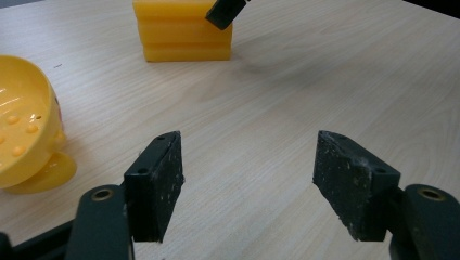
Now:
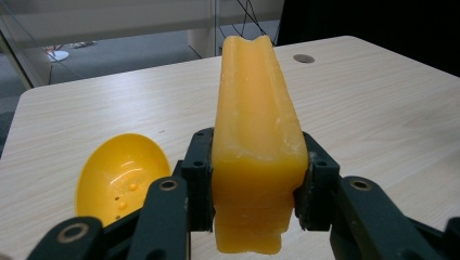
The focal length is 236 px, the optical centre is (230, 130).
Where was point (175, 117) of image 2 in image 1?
[74, 50]
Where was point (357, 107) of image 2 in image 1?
[277, 21]
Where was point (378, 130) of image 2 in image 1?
[297, 38]
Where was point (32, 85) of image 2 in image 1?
out of view
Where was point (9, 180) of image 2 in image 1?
out of view
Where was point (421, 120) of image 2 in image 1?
[336, 26]
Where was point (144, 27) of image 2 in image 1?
out of view
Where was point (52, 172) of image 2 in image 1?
out of view
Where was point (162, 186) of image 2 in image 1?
on the gripper
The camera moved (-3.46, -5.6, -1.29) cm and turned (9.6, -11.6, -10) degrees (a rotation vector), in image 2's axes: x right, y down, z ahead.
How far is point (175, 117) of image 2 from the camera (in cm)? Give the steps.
Match in image 1: (74, 50)
Lens distortion: small
Without the rotation = (74, 50) rotated by (-9.6, 11.6, 10) degrees = (151, 79)
Parallax in y = 79 - 117 = -38 px
Pixels from centre = 79 - 130 = -51 px
Depth = (focal length * move down - pixels from centre * move ahead) / parallax = (236 * (-5.6) - (-51) * (-1.29)) / (-38) = (-1321.6 - 65.79) / (-38) = -1387.39 / (-38) = 36.5 cm
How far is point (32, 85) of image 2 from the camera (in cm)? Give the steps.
Match in image 1: out of view, so can't triangulate
Estimated depth ~ 148.7 cm
